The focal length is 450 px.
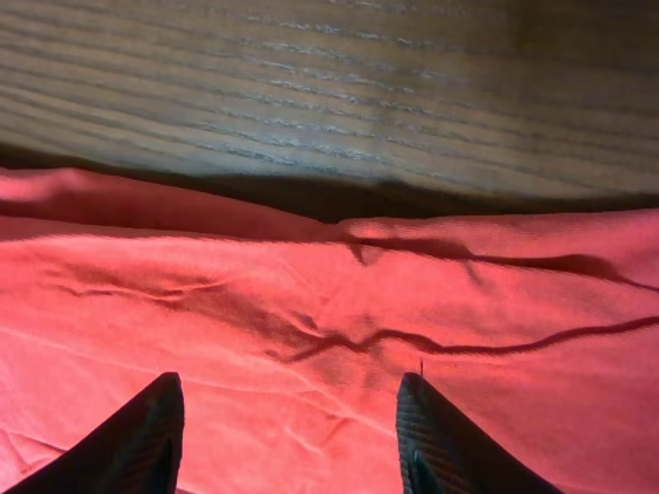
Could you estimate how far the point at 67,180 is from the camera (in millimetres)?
171

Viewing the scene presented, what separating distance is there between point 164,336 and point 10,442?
0.174 meters

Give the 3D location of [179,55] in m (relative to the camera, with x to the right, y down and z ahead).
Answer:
(-0.053, -0.067, 0.151)

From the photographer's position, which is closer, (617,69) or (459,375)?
(617,69)

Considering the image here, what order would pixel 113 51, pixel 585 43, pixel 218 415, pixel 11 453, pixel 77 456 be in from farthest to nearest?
pixel 11 453, pixel 218 415, pixel 113 51, pixel 585 43, pixel 77 456

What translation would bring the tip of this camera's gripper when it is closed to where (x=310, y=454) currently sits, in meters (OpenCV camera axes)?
(-0.001, 0.065, 0.119)

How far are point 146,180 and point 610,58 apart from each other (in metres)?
0.161

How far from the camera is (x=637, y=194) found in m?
0.147

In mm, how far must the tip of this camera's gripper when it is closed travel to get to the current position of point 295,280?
62

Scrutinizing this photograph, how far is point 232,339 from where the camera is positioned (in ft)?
0.521

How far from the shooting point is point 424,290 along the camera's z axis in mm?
149

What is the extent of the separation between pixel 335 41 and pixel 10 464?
1.022 ft

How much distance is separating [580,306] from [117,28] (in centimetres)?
18.3

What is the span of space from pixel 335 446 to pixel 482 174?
13.8cm

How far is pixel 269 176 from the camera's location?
0.538ft

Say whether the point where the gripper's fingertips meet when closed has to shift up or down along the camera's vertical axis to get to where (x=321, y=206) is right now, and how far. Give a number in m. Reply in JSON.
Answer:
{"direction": "up", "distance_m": 0.049}

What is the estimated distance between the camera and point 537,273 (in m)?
0.148

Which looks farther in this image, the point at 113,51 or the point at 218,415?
the point at 218,415

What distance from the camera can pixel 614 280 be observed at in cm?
14.8

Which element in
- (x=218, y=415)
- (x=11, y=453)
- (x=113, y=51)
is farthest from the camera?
(x=11, y=453)

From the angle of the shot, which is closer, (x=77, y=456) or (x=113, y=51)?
(x=77, y=456)

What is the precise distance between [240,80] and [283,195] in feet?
0.142

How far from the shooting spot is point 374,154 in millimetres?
155

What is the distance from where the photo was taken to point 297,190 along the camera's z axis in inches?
6.47

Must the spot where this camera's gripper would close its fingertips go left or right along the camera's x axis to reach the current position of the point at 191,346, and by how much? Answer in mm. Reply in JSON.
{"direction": "left", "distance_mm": 45}

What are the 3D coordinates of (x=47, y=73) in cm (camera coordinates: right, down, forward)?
(-10.8, -6.7, 16.1)

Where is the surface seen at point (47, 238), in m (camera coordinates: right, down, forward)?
(-0.114, -0.004, 0.169)
